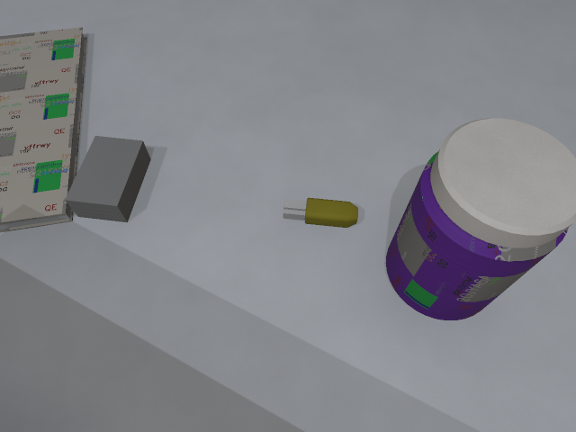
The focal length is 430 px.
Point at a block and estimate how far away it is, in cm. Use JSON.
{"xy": [109, 179], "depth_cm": 28.4}
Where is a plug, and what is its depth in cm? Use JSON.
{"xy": [321, 211], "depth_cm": 28.0}
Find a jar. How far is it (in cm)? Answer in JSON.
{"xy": [481, 217], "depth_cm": 17.1}
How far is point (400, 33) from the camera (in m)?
0.40
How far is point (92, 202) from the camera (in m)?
0.27
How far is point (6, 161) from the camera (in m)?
0.30
